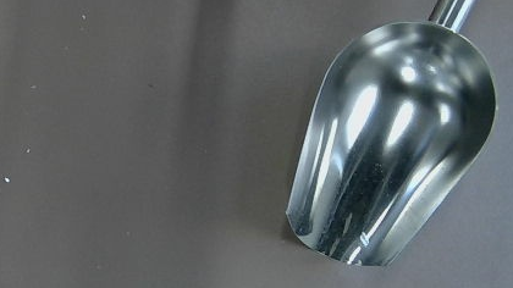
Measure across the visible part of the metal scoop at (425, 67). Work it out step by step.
Real size ≈ 8.3 cm
Edge pixels: (376, 29), (494, 120)
Apparent size = √((494 − 376)² + (120 − 29)²) = 149 px
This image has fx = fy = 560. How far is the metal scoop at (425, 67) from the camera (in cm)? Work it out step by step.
Distance from the camera = focal length × real size ÷ apparent size = 560 × 8.3 ÷ 149 = 31.2 cm
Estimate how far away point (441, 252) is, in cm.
34.9
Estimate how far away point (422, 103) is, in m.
0.33
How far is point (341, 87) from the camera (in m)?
0.33
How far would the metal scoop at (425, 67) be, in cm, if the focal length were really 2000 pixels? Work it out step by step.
Distance from the camera = focal length × real size ÷ apparent size = 2000 × 8.3 ÷ 149 = 111.4 cm
